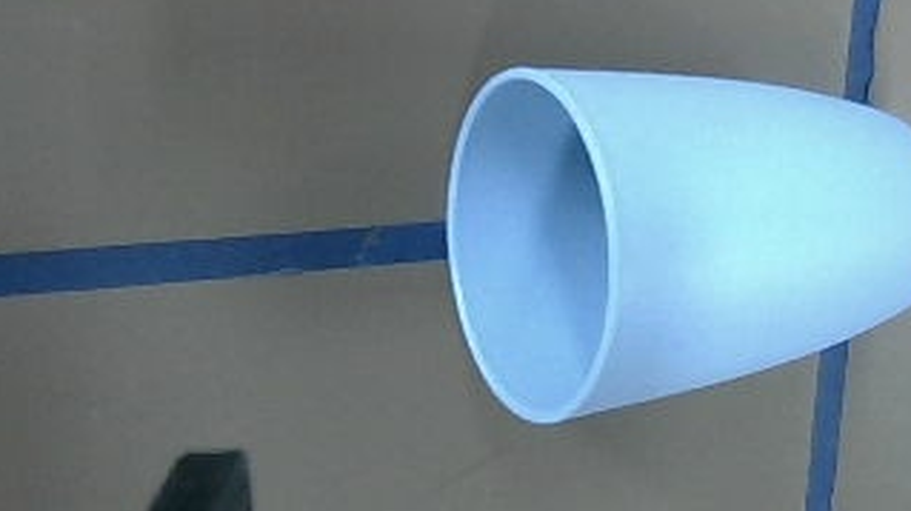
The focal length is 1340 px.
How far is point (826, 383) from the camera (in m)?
0.389
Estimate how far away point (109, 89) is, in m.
0.291
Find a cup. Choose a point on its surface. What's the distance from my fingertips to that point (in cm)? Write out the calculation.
Where the fingertips would meet: at (650, 488), depth ≈ 15.9 cm
Cup: at (661, 232), depth ≈ 26.8 cm
Ahead = object depth - fingertip depth = 26.8 - 15.9 = 10.9 cm
Right of the fingertips ≈ 1.0 cm
Down from the fingertips ≈ -2.5 cm
Straight-line distance = √(ahead² + right² + down²) = √(10.9² + 1.0² + (-2.5)²) = 11.2 cm
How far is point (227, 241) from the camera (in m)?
0.308
